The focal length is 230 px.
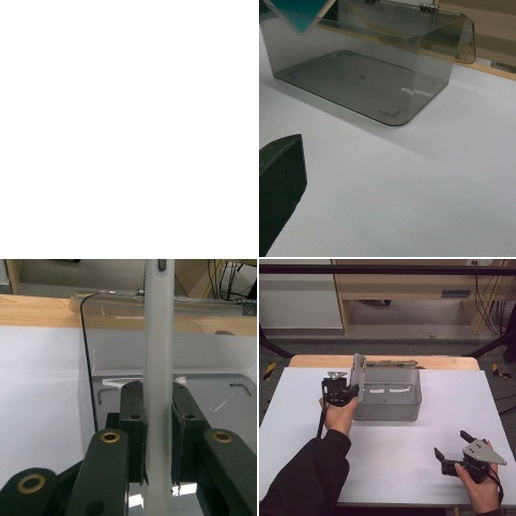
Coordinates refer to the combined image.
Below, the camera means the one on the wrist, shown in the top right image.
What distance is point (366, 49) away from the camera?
223 millimetres

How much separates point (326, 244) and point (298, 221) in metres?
0.028

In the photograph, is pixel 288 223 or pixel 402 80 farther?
pixel 402 80

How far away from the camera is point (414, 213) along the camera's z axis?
0.569 ft

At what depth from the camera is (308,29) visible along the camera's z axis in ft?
0.827

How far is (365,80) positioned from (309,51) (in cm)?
8.1

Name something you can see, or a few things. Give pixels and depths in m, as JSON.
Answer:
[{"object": "box", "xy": [379, 59], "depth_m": 0.221}]

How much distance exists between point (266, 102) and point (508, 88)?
1.134 ft

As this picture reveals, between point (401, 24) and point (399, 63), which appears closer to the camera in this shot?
point (399, 63)

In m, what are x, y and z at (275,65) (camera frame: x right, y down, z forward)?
(-0.154, -0.086, 0.322)

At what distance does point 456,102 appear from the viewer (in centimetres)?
31.3

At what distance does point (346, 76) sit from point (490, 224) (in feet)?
0.644

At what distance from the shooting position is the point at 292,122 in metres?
0.255

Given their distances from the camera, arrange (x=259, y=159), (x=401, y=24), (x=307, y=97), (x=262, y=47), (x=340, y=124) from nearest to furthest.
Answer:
(x=259, y=159) → (x=340, y=124) → (x=307, y=97) → (x=401, y=24) → (x=262, y=47)

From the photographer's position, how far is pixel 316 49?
26.1 centimetres

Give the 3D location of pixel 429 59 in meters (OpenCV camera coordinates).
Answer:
(0.045, -0.074, 0.247)

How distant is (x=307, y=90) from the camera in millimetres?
307

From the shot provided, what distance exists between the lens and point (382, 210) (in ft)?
0.571
